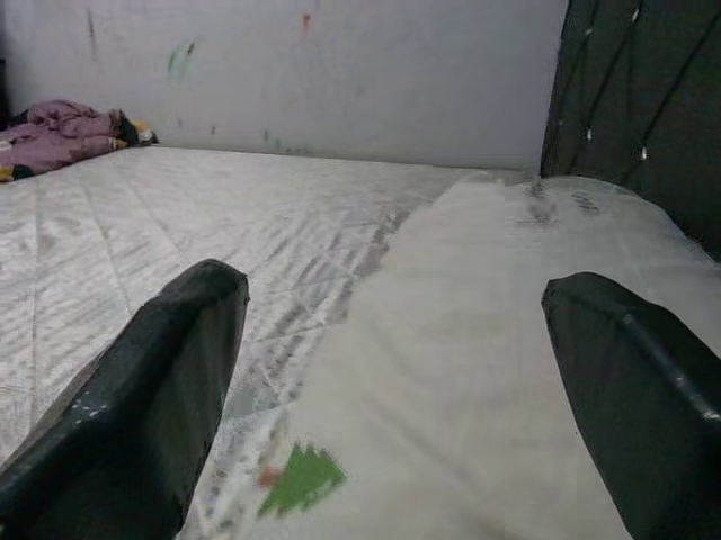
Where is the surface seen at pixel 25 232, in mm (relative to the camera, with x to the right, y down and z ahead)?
(-584, -59, 796)

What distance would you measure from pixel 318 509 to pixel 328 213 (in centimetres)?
76.0

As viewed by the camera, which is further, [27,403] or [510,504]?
[27,403]

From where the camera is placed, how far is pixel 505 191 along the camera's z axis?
456 mm

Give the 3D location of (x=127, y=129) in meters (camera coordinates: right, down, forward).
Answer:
(-0.773, -0.452, 1.514)

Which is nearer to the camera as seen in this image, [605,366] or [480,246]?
[605,366]

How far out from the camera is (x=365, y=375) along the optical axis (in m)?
0.237

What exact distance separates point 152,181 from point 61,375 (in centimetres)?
79.0

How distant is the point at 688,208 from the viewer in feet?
1.562

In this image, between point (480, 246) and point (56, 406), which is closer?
point (56, 406)

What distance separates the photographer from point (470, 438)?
194 mm

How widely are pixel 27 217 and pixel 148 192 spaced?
9.34 inches

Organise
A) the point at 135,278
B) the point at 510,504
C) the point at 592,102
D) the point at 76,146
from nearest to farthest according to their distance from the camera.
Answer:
the point at 510,504 → the point at 135,278 → the point at 592,102 → the point at 76,146

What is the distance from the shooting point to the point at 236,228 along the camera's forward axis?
2.724 feet

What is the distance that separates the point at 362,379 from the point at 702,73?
50.5 cm

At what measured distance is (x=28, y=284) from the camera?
61.9cm

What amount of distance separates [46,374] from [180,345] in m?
0.480

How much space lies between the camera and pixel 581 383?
0.290 feet

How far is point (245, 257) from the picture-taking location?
2.350 feet

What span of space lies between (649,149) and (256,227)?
62.1 centimetres

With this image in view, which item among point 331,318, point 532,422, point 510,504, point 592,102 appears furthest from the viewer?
point 592,102

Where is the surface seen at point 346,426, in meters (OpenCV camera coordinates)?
(-0.007, 0.079, 0.224)

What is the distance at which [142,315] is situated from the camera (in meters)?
0.071
